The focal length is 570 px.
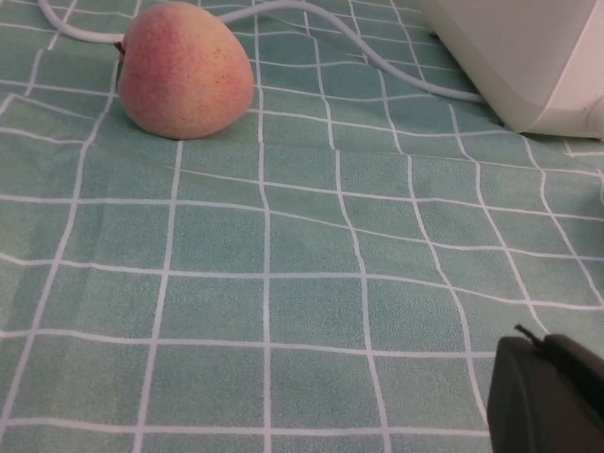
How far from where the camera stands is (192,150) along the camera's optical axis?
319 mm

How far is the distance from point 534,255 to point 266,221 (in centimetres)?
15.3

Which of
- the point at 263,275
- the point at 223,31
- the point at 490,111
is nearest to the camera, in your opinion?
the point at 263,275

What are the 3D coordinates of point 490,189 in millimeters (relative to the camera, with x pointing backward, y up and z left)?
(-357, 23, -119)

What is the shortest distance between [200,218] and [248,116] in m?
0.10

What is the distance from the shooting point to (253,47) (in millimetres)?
426

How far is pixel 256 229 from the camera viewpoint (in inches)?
11.18

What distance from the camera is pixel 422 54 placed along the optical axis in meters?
0.48

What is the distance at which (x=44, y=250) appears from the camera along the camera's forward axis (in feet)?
0.82

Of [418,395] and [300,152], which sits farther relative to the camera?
[300,152]

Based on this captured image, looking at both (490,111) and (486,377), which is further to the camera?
(490,111)

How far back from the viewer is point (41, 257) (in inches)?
9.70

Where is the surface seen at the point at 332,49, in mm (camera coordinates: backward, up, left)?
(-451, 140, -24)

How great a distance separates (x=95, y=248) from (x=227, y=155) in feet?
0.32

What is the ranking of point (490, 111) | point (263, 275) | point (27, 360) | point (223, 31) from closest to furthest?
point (27, 360) → point (263, 275) → point (223, 31) → point (490, 111)

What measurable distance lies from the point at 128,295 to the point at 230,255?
2.00 inches

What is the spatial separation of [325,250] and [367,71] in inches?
8.05

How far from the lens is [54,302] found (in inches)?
9.12

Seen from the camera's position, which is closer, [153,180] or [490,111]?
[153,180]

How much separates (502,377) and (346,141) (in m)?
0.27

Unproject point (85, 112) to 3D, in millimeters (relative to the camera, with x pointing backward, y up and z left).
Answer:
(-321, 64, 120)

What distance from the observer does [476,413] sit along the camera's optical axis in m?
0.23

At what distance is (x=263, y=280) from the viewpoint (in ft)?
0.86
